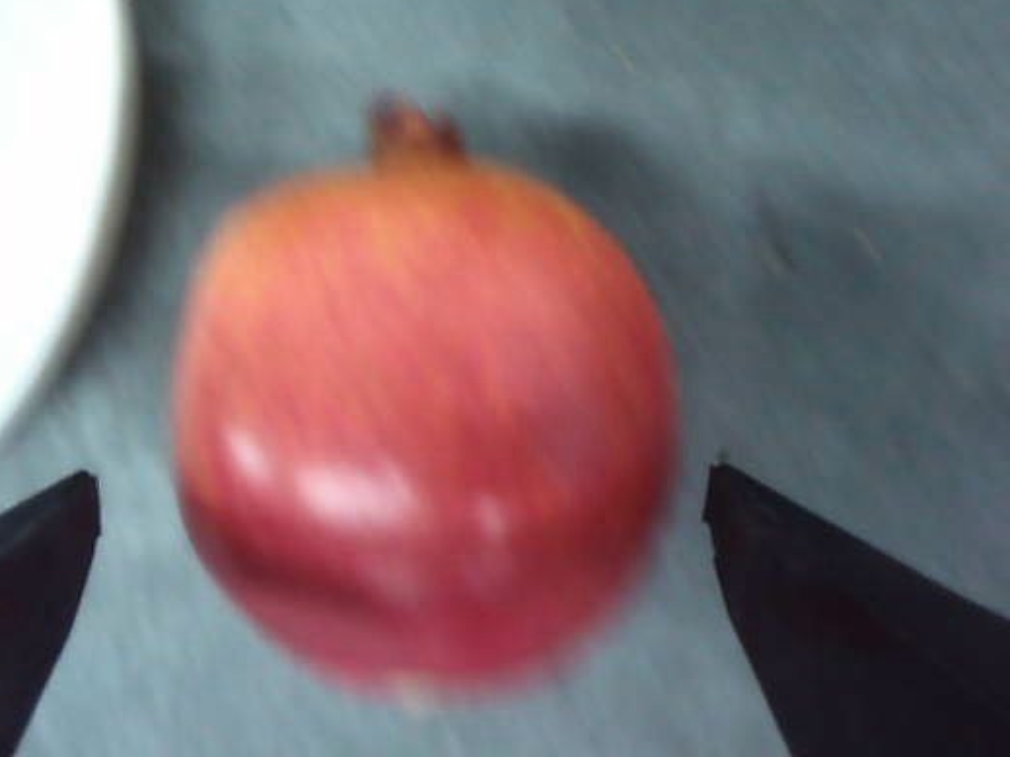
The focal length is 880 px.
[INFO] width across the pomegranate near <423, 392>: 3.0 in
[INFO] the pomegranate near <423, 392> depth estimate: 4.3 in
